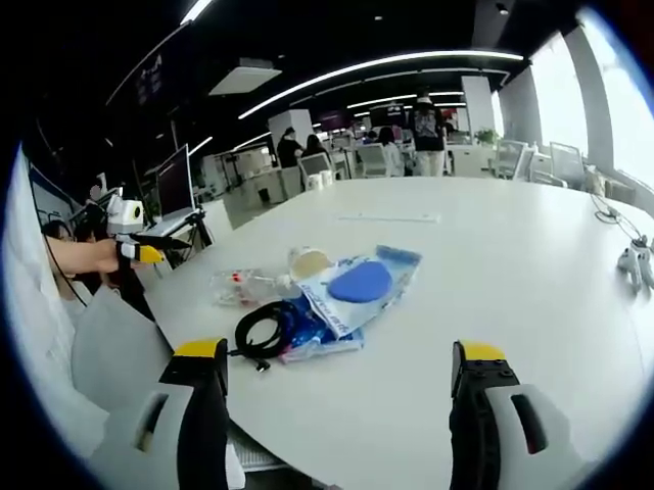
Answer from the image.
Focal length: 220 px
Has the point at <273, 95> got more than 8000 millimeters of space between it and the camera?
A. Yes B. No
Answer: B. No
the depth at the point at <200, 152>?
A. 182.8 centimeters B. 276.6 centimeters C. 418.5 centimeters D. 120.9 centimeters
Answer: C. 418.5 centimeters
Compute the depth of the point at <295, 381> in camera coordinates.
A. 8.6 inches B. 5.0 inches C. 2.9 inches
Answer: A. 8.6 inches
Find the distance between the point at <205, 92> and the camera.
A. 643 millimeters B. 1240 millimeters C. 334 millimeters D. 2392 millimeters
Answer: D. 2392 millimeters
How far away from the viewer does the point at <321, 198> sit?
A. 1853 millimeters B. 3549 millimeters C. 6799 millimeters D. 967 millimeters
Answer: D. 967 millimeters
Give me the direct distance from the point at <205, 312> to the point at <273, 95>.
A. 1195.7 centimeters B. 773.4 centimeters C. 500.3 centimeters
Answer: C. 500.3 centimeters
